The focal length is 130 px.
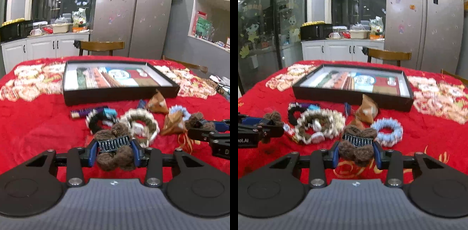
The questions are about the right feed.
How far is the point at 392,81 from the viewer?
1.432 feet

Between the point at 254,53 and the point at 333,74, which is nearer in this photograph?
the point at 333,74

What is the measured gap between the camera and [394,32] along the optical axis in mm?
1165

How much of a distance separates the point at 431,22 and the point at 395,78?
1183mm

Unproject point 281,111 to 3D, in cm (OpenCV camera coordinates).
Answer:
(-18.8, -0.8, 30.8)

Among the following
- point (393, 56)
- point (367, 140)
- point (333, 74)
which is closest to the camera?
point (367, 140)

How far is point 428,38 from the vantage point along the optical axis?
3.533ft

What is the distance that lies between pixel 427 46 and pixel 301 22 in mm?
2093

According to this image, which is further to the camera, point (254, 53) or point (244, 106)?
point (254, 53)

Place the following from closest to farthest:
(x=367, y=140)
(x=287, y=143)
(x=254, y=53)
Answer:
(x=367, y=140)
(x=287, y=143)
(x=254, y=53)

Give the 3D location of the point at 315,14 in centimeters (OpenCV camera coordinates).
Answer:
(-71.7, -187.1, 185.0)

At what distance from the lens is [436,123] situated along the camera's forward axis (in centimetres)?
26.7

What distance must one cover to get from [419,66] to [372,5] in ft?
4.528

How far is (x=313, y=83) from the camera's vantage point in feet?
1.378

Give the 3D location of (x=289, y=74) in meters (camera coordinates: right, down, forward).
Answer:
(-0.293, -0.186, 0.539)

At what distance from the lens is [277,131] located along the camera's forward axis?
0.178 meters

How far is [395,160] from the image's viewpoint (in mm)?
80

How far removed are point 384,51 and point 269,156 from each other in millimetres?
1161

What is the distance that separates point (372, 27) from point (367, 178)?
2.093 m

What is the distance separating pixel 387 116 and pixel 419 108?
10.3 centimetres

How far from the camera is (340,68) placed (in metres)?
0.499

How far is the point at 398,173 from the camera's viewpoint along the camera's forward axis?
0.064 meters

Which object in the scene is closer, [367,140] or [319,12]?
[367,140]
